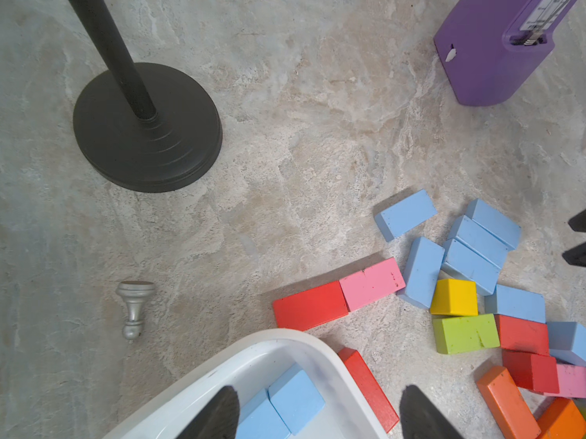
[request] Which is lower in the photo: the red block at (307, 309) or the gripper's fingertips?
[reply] In the photo, the gripper's fingertips appear lower than the red block at (307, 309).
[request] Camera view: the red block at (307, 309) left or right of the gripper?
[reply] Going by the photo, left.
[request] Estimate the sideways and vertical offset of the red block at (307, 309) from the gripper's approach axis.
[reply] The alignment correction needed for the red block at (307, 309) in gripper coordinates is 0.012 m to the left and 0.051 m down.
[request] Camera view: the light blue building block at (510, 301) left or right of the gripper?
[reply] Going by the photo, right.
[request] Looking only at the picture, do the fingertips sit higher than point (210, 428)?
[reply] Yes.
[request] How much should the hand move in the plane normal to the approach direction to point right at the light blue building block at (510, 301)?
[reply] It's 0.191 m to the right and 0.077 m down in the gripper's frame.
